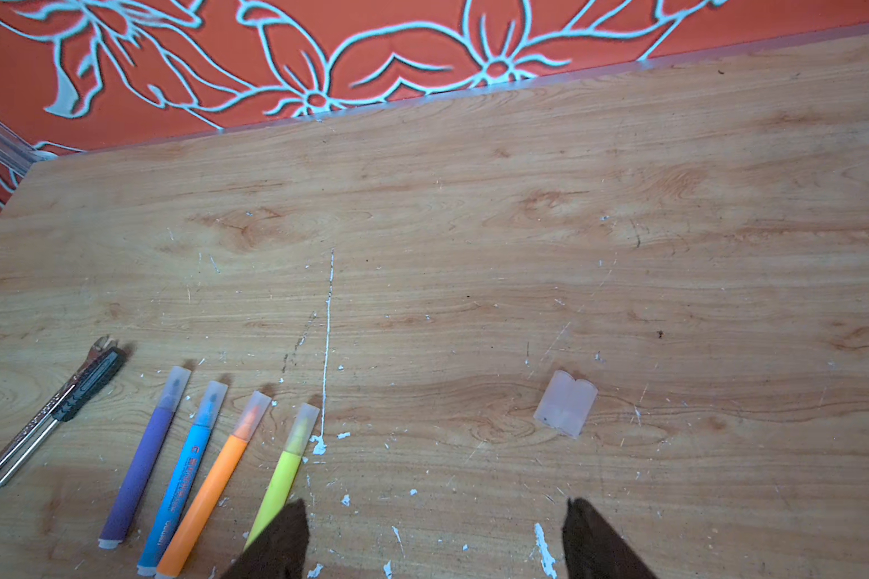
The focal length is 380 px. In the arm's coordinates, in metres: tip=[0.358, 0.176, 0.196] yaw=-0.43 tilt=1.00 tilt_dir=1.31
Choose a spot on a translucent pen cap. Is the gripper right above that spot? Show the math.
Translucent pen cap: at (180, 374)
Where the gripper would land: (500, 524)
Offset right in the image ≈ -0.277 m
Offset up in the image ≈ 0.115 m
Image right, in the arm's axes = (cos(yaw), sin(yaw)) = (cos(-0.43), sin(-0.43)) = (0.909, -0.417)
Image up, in the arm's axes = (-sin(yaw), cos(yaw)) = (0.417, 0.909)
Move = offset right × image right + offset up × image up = -0.277 × (0.909, -0.417) + 0.115 × (0.417, 0.909) = (-0.204, 0.220) m
Goal = tip + move = (0.358, 0.176) + (-0.204, 0.220) = (0.154, 0.396) m
Length of the move = √((-0.204)² + 0.220²) = 0.300 m
Lined up (within 0.02 m)? 0.300 ≥ 0.02, so no
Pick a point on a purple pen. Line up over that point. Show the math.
Purple pen: at (120, 517)
Where the gripper would land: (500, 524)
Offset right in the image ≈ -0.292 m
Offset up in the image ≈ 0.007 m
Image right, in the arm's axes = (cos(yaw), sin(yaw)) = (cos(-0.43), sin(-0.43)) = (0.909, -0.417)
Image up, in the arm's axes = (-sin(yaw), cos(yaw)) = (0.417, 0.909)
Move = offset right × image right + offset up × image up = -0.292 × (0.909, -0.417) + 0.007 × (0.417, 0.909) = (-0.263, 0.128) m
Goal = tip + move = (0.358, 0.176) + (-0.263, 0.128) = (0.095, 0.304) m
Length of the move = √((-0.263)² + 0.128²) = 0.292 m
Lined up to begin with (within 0.02 m)? 0.292 ≥ 0.02, so no
